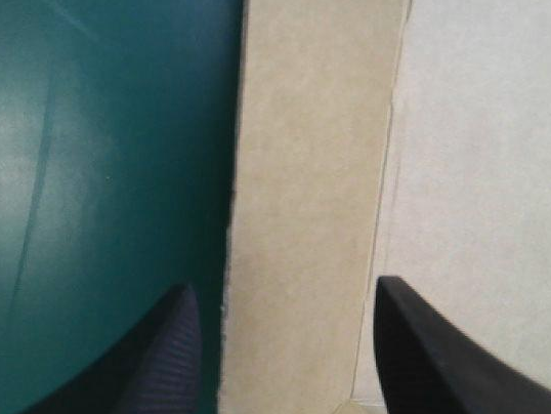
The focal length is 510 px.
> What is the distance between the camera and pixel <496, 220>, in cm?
Approximately 24.1 centimetres.
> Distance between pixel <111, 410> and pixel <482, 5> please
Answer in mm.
Approximately 220 millimetres.
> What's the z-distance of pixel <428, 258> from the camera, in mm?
Approximately 241 millimetres.
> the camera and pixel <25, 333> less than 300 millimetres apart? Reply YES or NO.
YES.
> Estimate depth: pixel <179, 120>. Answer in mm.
Approximately 217 millimetres.
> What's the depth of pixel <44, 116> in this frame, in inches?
Approximately 8.3 inches.
